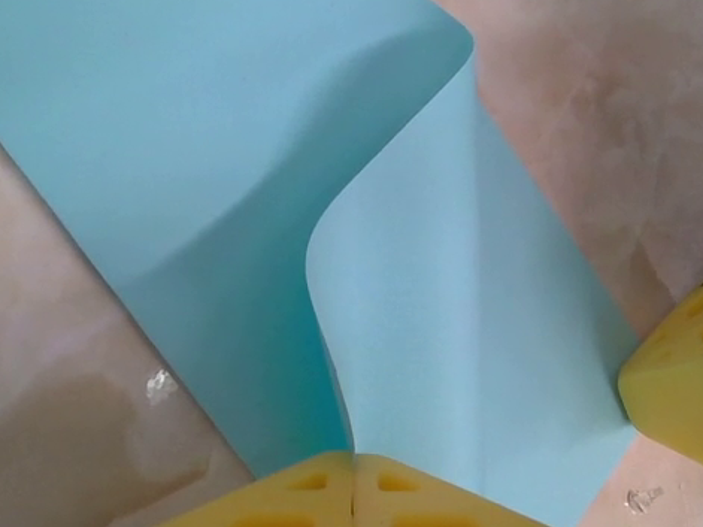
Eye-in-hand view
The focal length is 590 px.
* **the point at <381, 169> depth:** 117 millimeters
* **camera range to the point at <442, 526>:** 70 millimeters
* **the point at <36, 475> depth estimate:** 87 millimeters
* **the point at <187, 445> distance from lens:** 97 millimeters
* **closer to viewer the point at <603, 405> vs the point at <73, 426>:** the point at <73, 426>
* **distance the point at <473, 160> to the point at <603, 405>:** 66 millimeters
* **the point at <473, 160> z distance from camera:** 135 millimeters
